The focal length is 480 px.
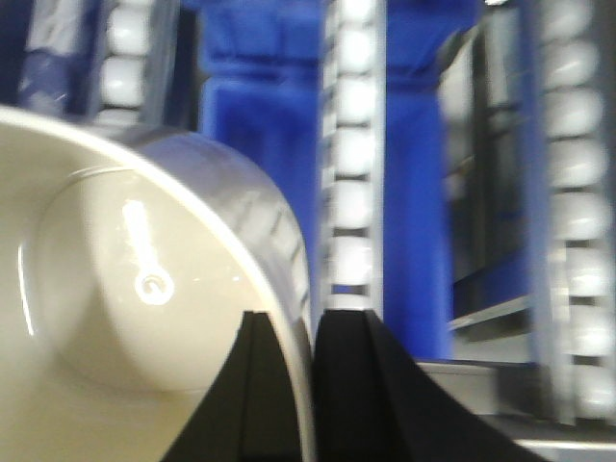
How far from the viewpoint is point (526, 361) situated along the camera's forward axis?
13.39 inches

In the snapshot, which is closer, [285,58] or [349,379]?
[349,379]

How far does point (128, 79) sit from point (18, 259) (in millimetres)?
164

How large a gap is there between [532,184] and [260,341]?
0.287 meters

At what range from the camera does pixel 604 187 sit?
1.015ft

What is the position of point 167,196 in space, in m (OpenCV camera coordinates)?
(-0.046, -0.006, 0.158)

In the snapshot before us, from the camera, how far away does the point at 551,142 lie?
0.319 m

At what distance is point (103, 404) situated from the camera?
169 mm

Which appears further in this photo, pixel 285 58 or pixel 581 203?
pixel 285 58

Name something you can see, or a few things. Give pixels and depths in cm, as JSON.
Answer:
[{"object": "white bin", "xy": [125, 317], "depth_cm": 17.3}]

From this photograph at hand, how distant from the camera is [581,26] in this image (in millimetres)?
330

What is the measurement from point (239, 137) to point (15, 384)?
71.7cm

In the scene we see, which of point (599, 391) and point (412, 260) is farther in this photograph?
point (412, 260)

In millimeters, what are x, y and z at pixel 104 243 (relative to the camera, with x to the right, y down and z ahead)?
(-72, 10, 170)

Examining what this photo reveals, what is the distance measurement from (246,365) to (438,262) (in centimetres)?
60.2

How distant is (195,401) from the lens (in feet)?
0.552

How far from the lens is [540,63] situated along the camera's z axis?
33.3cm

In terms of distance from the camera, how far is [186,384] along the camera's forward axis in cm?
17.3
